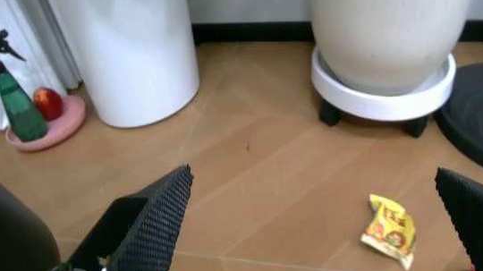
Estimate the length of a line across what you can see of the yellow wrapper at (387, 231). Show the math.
Physical span ≈ 9.4 cm
Edges: (367, 227), (415, 237)
Span in pixels = √((415 - 367)² + (237 - 227)²) = 49 px
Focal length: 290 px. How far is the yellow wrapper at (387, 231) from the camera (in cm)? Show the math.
Distance = focal length × physical span / span in pixels = 290 × 9.4 / 49 = 55.6 cm
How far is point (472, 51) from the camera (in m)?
1.037
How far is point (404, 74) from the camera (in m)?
0.664
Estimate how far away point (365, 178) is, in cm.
68.5
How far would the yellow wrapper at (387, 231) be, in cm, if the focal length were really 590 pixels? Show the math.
Distance = focal length × physical span / span in pixels = 590 × 9.4 / 49 = 113.2 cm
